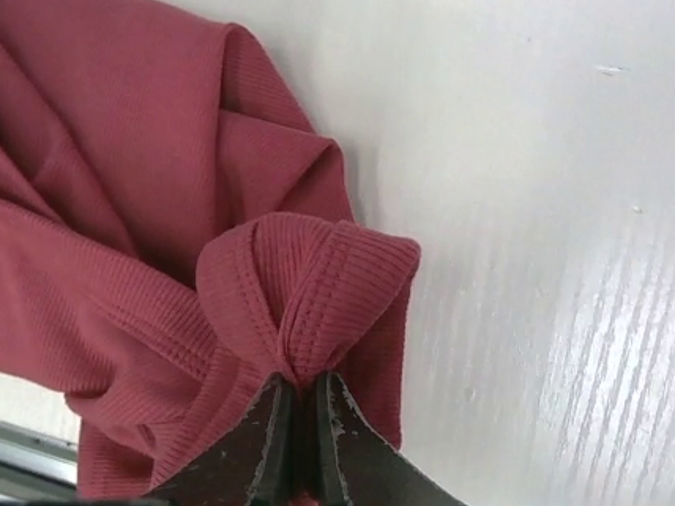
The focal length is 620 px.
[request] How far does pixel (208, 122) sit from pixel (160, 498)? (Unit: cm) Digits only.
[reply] 14.7
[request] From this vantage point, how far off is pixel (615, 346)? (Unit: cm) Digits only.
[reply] 20.3
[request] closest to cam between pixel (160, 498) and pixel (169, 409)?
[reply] pixel (160, 498)
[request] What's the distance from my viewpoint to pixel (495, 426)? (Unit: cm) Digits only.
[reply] 20.9
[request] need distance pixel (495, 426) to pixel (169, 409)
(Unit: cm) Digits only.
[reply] 10.9
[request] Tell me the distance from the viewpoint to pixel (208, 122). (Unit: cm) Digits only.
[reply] 20.1
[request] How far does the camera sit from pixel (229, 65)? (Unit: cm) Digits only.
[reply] 21.0
